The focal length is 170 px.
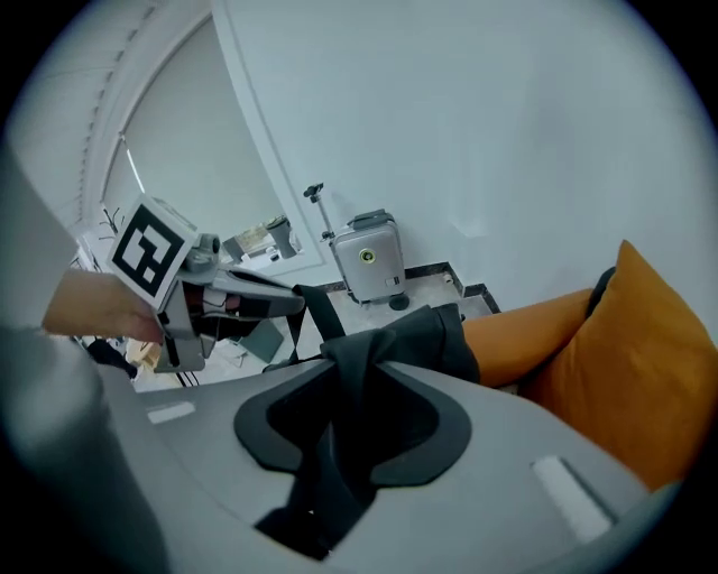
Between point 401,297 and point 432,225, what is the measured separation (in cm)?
53.5

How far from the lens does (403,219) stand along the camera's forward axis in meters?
1.06

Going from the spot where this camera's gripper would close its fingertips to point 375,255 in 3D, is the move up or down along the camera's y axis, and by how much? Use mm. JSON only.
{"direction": "up", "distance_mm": 192}

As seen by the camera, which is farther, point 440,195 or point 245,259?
point 245,259

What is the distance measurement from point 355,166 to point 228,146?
102.1 centimetres

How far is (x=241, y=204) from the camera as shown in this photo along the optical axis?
1191 mm

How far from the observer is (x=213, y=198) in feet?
3.78

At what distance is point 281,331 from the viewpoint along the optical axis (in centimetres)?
127.2

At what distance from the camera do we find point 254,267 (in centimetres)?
143.5

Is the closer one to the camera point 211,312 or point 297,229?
point 211,312

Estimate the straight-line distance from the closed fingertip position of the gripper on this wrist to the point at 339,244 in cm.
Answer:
79.3

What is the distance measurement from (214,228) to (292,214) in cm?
100.1

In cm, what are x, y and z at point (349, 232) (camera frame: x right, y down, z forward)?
(-4.2, -25.6, 86.0)

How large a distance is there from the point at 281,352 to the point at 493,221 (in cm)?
155.6

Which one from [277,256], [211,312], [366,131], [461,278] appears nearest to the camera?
[211,312]

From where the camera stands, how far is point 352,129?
73.1cm

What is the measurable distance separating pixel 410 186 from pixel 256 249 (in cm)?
149.3

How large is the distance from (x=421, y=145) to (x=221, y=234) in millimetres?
1843

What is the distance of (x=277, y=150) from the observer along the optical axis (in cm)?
80.8

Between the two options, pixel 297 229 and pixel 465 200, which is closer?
pixel 465 200

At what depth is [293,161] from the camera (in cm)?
85.6

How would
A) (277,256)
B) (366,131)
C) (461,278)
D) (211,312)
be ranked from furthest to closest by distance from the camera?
(277,256), (461,278), (366,131), (211,312)

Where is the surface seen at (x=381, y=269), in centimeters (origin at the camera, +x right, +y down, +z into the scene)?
(13.5, -6.7, 92.2)

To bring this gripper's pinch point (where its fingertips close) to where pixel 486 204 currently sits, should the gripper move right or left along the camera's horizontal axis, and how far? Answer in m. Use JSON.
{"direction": "right", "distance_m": 0.676}

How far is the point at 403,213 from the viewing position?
1.03 m

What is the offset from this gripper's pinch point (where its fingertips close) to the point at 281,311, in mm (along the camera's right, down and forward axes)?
(-73, -22, 61)

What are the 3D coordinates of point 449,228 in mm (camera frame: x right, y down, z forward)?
(637, -372, 1061)
